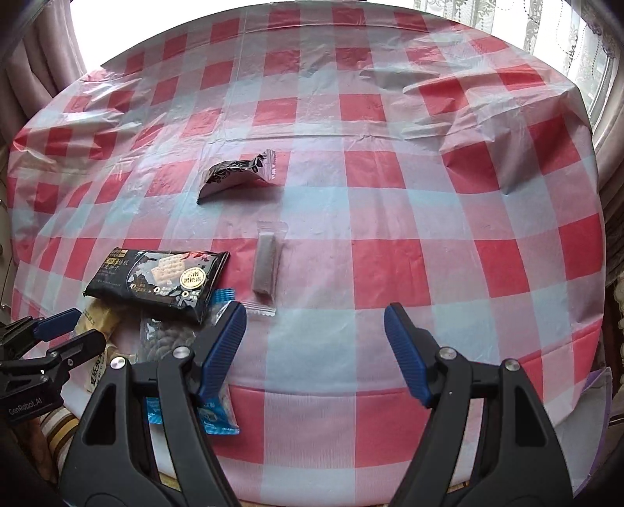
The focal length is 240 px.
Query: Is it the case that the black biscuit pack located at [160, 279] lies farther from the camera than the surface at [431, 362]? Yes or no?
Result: yes
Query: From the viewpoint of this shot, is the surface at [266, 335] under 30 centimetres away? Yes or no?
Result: yes
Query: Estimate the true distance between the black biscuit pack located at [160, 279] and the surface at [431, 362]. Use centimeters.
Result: 16.7
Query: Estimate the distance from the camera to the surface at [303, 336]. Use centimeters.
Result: 14.5
